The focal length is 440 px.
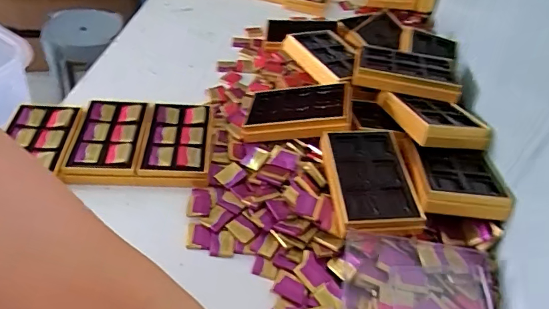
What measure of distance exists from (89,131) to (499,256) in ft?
2.028

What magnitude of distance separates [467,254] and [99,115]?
23.69 inches

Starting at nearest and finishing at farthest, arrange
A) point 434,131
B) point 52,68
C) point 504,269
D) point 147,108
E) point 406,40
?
point 504,269, point 434,131, point 147,108, point 406,40, point 52,68

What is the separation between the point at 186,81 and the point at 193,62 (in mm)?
54

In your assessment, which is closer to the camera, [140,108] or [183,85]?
[140,108]

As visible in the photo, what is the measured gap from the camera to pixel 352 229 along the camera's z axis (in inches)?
22.08

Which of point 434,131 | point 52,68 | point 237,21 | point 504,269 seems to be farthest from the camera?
point 52,68

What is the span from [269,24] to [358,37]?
0.256 metres

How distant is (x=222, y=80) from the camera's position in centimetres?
88.3

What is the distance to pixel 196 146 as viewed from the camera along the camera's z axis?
0.695 meters

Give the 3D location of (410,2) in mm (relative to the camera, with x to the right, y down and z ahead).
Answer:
(350, -391, 1136)

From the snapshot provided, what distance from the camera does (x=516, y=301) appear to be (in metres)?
0.528

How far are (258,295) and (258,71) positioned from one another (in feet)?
1.665

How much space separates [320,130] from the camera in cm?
67.3

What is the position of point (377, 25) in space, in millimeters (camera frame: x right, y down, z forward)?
(199, -249, 853)

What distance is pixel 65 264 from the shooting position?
220 millimetres

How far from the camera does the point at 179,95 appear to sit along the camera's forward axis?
89.0 centimetres

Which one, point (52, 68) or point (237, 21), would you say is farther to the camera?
point (52, 68)

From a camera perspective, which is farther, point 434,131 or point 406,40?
point 406,40

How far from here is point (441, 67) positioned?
798mm

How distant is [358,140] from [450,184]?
142 millimetres

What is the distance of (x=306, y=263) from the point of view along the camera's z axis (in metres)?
0.566

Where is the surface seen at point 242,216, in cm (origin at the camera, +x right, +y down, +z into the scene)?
(-4.6, 8.8, 61.8)
